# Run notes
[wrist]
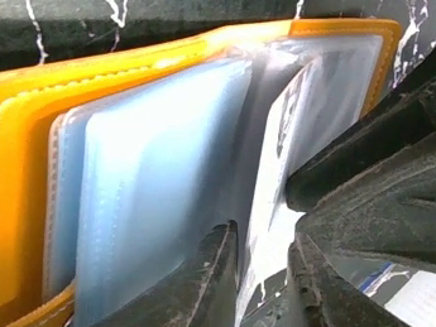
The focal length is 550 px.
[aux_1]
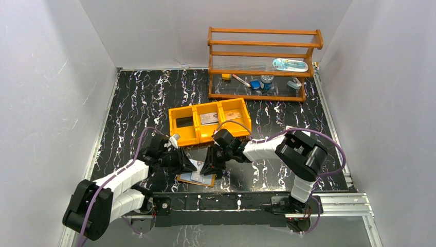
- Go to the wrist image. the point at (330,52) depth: 16.7 centimeters
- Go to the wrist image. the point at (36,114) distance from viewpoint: 10.4 centimeters
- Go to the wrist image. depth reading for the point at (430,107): 16.2 centimeters
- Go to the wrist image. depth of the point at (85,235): 11.8 centimeters
